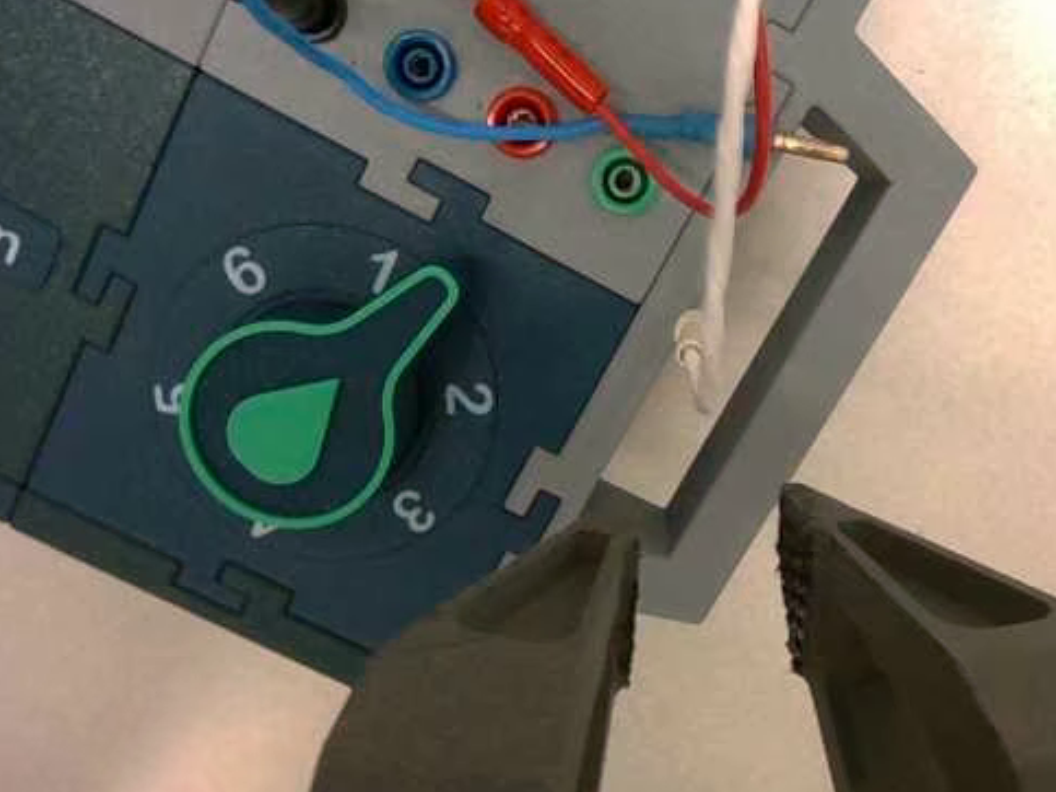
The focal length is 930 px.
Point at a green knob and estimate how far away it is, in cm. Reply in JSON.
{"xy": [309, 421], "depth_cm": 17.6}
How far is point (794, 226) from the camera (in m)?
0.28
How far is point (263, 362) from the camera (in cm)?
17.4
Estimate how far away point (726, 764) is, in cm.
31.6
